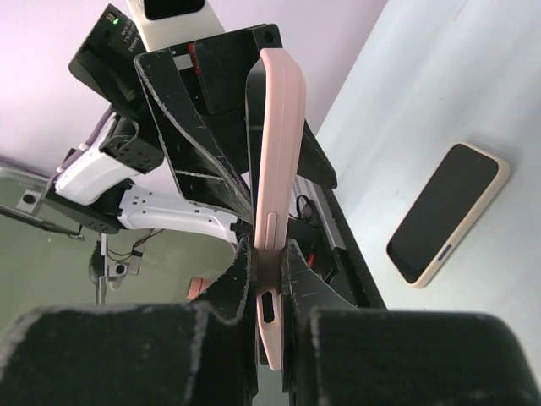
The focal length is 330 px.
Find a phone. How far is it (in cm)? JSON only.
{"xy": [470, 175], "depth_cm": 31.3}
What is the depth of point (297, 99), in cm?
9.9
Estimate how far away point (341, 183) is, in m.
0.575
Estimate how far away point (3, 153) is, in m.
0.765
